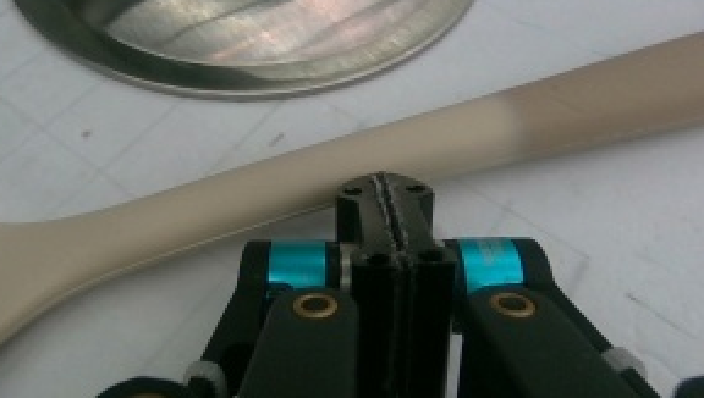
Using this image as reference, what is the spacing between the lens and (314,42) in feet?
0.455

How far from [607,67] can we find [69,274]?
0.124m

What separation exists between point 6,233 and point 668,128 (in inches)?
6.06

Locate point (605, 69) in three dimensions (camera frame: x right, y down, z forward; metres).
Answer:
(0.058, -0.030, 0.125)

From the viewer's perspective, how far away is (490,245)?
0.271 ft

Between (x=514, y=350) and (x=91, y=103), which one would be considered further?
(x=91, y=103)

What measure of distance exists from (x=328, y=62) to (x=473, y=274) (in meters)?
0.078

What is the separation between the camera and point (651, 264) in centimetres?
11.8

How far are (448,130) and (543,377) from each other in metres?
0.063

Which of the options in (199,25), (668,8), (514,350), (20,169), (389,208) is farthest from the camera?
(668,8)

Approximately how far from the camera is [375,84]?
0.137 m

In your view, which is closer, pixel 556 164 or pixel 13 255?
pixel 13 255

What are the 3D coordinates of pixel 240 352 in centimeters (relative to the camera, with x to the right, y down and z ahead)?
(-1.5, 2.1, 7.0)

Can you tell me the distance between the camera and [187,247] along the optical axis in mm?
98

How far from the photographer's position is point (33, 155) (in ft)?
0.370

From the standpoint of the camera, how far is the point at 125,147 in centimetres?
11.8

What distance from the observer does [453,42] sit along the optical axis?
14.8 cm

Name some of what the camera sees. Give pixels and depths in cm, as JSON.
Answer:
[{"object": "handle", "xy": [541, 113], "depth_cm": 11.4}]
